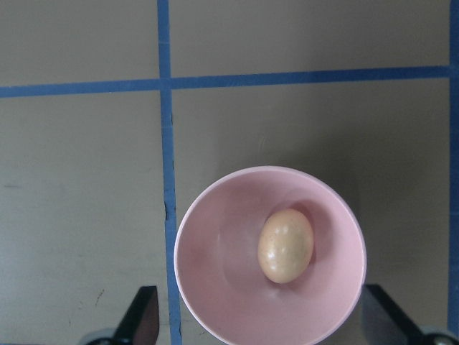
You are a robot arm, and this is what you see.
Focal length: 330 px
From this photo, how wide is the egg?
Measured across, the egg comes to 4.2cm.

